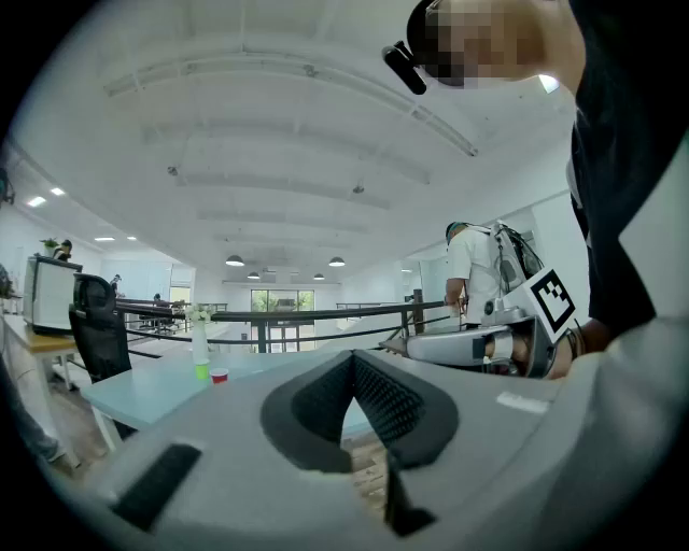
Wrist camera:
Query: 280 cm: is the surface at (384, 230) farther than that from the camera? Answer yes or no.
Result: yes
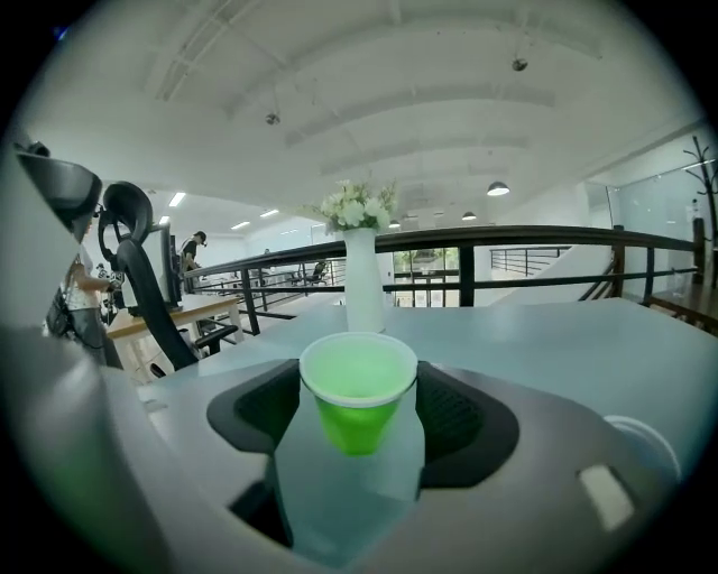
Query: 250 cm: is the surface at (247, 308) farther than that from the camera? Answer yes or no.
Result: no
